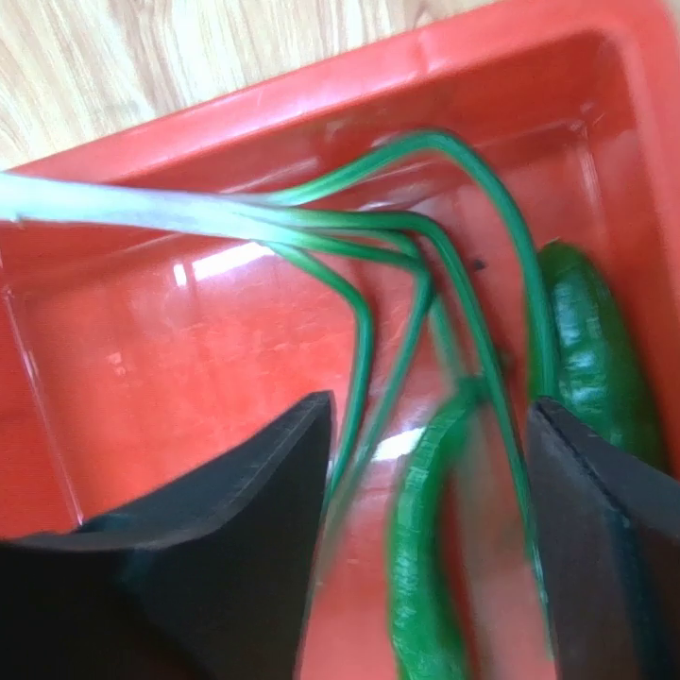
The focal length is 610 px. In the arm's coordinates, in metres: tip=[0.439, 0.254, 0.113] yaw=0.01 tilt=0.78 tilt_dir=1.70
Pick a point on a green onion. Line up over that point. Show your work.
Green onion: pixel (116, 212)
Where the gripper would land: (456, 355)
Offset right in the image: about -0.098 m
Offset up in the image: about 0.052 m
Image right, in the arm's axes = (cos(yaw), sin(yaw)) = (cos(0.01), sin(0.01)) = (1.000, 0.010)
Image up, in the arm's axes = (-sin(yaw), cos(yaw)) = (-0.010, 1.000)
Move = offset right * image right + offset up * image up = -0.098 * (1.000, 0.010) + 0.052 * (-0.010, 1.000) = (-0.099, 0.051) m
Goal = tip + move = (0.439, 0.254) + (-0.099, 0.051) = (0.340, 0.305) m
Length of the move = sqrt((-0.099)^2 + 0.051^2) = 0.111 m
Lined up already (within 0.02 m)? 0.111 >= 0.02, so no
